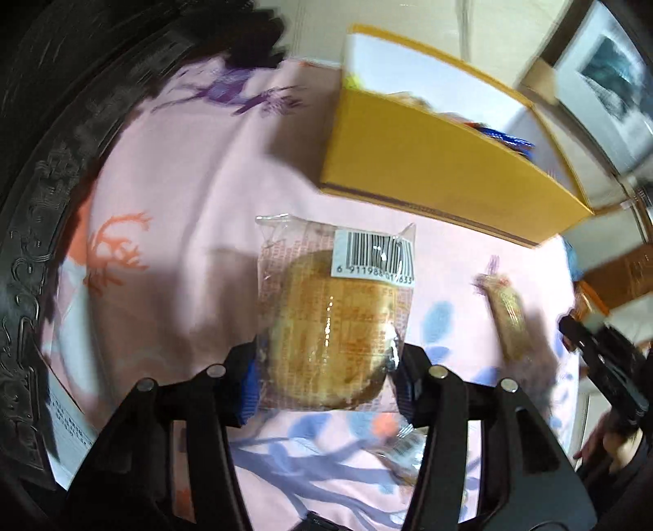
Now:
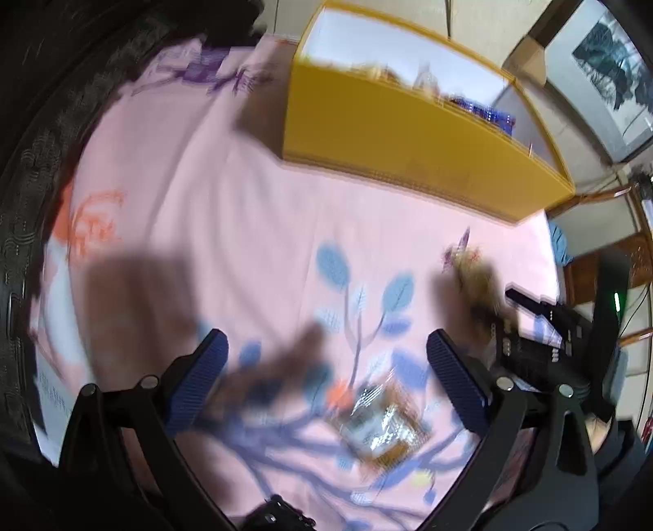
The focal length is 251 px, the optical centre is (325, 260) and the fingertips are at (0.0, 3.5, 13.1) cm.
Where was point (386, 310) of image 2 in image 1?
[425, 341]
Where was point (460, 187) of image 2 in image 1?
[487, 214]
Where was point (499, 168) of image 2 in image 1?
[526, 196]
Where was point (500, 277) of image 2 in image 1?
[527, 303]
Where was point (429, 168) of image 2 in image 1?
[462, 197]
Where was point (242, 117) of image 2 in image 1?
[273, 140]
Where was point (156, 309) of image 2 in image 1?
[190, 338]
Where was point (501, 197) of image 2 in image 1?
[525, 222]
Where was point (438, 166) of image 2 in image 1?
[471, 195]
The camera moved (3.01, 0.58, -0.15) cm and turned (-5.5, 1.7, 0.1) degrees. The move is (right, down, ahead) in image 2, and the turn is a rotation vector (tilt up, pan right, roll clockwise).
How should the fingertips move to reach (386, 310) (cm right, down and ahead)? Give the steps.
In image 1: (425, 341)
Lens distortion: too large to triangulate
Depth by eye ≈ 21.3 cm
Right of the camera ≈ 5.3 cm
Down from the camera ≈ 4.4 cm
Offset = (right, down, depth) - fingertips = (5.3, 4.4, 21.3) - (0.0, 3.5, 13.1) = (5.3, 0.9, 8.2) cm
Between the fingers? no
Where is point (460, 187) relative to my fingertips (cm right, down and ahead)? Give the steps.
In image 1: (487, 214)
Lens distortion: too large to triangulate
Depth by eye ≈ 23.4 cm
Right of the camera ≈ 14.4 cm
Down from the camera ≈ -7.8 cm
Offset = (right, down, depth) - fingertips = (14.4, -7.8, 23.4) - (0.0, 3.5, 13.1) = (14.4, -11.3, 10.3) cm
Between the fingers? no
